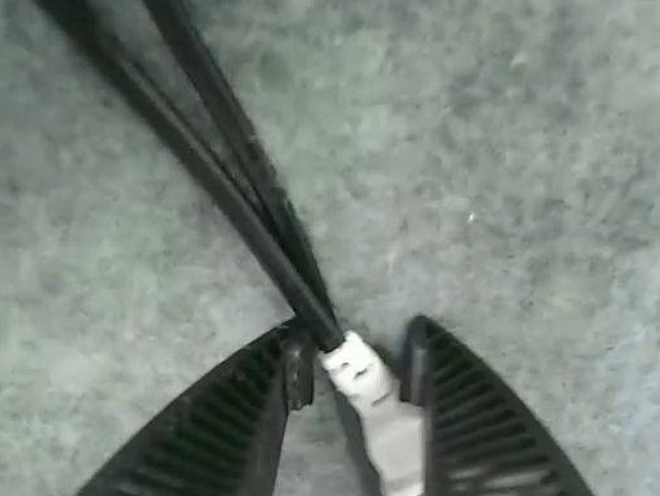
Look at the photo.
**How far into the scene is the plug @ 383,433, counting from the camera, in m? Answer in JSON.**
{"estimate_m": 0.120}

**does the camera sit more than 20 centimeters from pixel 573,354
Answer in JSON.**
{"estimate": false}

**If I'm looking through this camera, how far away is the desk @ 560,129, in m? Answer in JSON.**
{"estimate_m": 0.101}

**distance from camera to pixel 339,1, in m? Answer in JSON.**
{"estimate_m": 0.093}

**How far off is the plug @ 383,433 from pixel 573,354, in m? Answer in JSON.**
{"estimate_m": 0.044}

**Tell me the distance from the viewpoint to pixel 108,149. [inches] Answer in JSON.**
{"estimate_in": 4.0}

